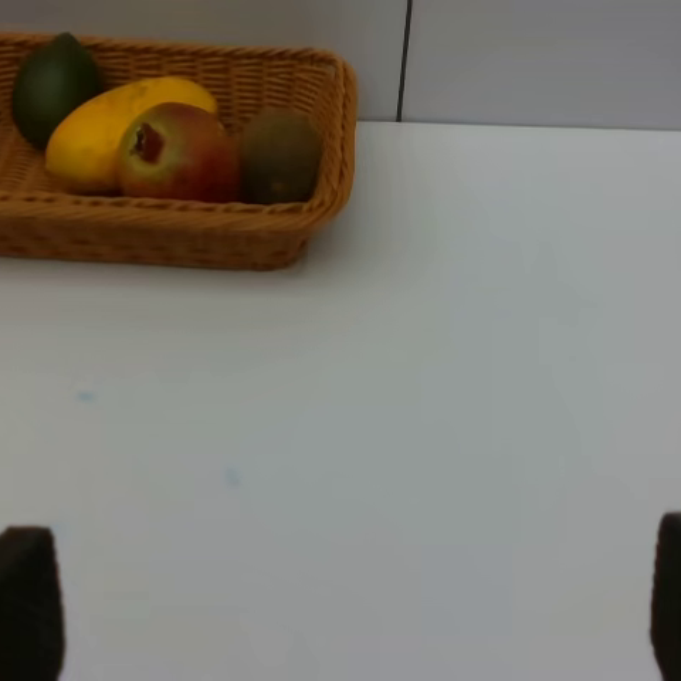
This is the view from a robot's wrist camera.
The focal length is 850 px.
What left-right shift would put the TCP in line with the orange basket at (118,236)? -> Left: 5.2 inches
How far to go forward till I'm level with the orange basket at (118,236)? -> 16.2 inches
